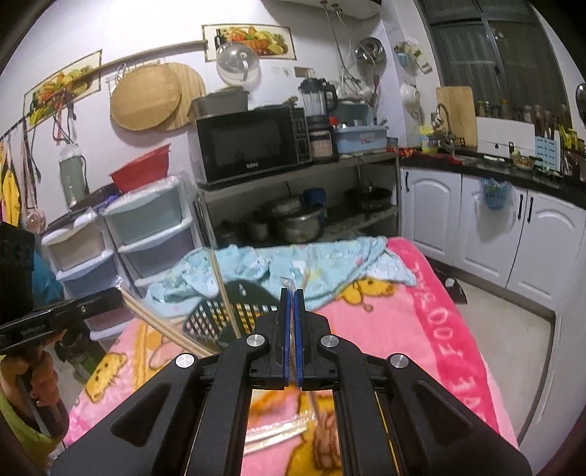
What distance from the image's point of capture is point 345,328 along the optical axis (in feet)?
1.322

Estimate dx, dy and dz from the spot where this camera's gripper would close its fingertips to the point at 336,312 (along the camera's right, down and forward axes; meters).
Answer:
(0.094, 0.113, 0.319)

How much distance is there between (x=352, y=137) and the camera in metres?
1.111

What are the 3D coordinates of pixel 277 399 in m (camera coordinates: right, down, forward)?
(-0.022, 0.247, 0.286)

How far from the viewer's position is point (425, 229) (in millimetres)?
1285

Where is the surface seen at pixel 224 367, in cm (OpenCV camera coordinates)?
(-2.2, 4.2, 6.3)

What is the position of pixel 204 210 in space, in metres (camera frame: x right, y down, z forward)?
(-0.314, -0.108, 0.770)

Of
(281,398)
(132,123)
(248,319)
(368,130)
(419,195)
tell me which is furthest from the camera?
(419,195)

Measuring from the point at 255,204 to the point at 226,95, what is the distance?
671mm

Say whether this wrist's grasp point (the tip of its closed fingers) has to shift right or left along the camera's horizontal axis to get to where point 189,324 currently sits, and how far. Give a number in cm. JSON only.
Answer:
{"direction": "left", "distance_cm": 16.3}

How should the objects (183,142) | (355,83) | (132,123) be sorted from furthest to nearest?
(355,83) > (183,142) > (132,123)

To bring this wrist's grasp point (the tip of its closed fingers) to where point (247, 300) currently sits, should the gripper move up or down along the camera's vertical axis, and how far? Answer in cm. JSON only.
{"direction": "down", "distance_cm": 5.6}

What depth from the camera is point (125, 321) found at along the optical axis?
755 millimetres

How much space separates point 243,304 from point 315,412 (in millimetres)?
202

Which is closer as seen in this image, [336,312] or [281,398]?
[281,398]

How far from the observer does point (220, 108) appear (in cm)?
71.9

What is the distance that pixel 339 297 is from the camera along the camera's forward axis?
1.604ft

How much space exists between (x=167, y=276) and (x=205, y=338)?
440mm

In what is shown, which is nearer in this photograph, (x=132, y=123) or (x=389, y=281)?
(x=389, y=281)

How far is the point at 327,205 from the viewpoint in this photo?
1503 mm

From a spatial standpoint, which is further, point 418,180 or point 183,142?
point 418,180

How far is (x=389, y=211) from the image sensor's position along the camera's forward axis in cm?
133.1

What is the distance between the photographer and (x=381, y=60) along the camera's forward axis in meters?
1.188

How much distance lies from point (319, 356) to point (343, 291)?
1.474 ft

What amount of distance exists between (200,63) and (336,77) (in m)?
0.941

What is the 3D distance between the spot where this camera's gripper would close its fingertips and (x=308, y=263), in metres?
0.460

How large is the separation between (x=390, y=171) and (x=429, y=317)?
121.2 cm
